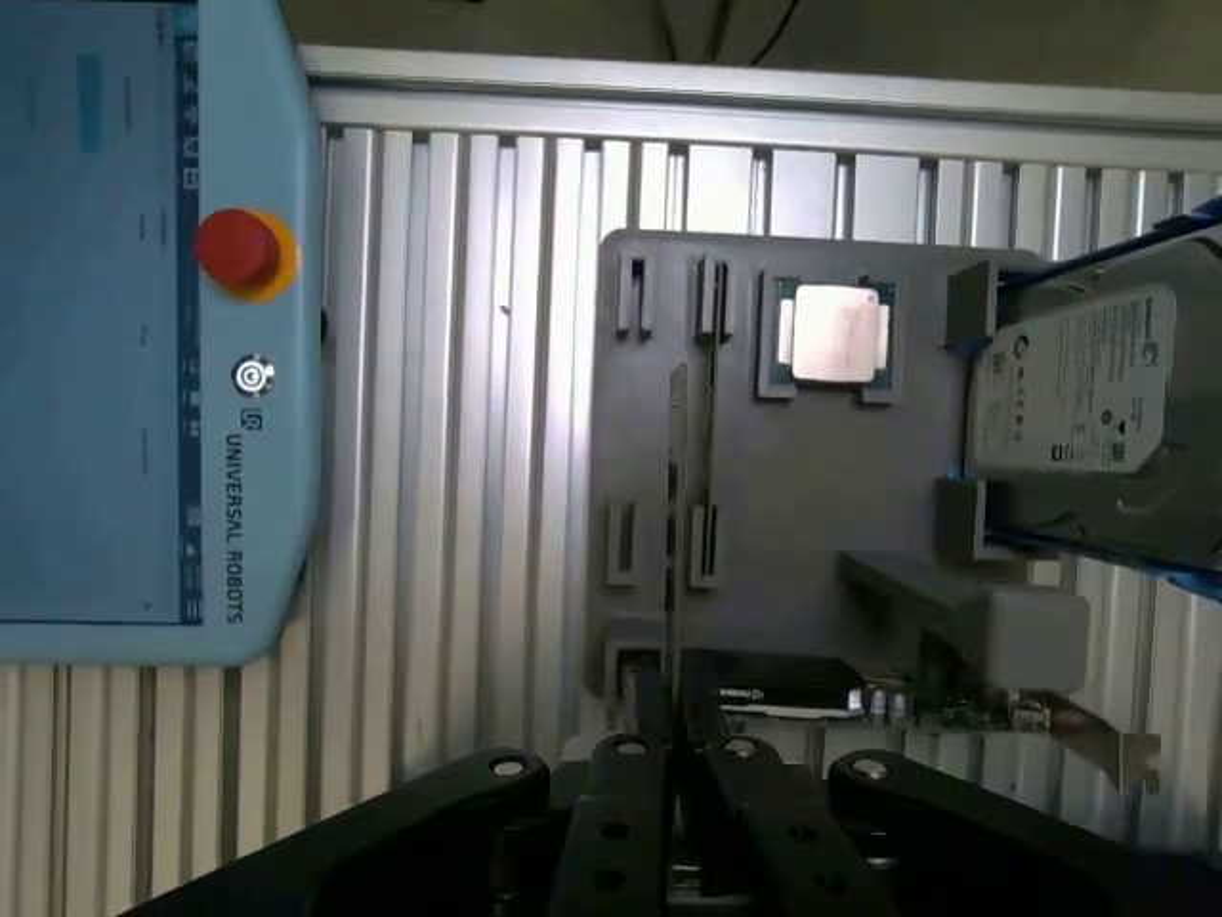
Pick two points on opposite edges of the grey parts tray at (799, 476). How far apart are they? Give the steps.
Physical span ≈ 16.4 cm
Edges: (590, 460), (941, 477)
Apparent span = √((941 - 590)² + (477 - 460)²) = 351 px
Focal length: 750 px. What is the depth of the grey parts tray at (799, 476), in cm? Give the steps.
Distance from the camera = focal length × physical span / apparent span = 750 × 16.4 / 351 = 35.0 cm
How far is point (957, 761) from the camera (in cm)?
36.2
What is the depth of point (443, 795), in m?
0.093
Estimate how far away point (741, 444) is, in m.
0.347
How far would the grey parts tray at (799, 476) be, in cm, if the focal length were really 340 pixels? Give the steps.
Distance from the camera = focal length × physical span / apparent span = 340 × 16.4 / 351 = 15.9 cm
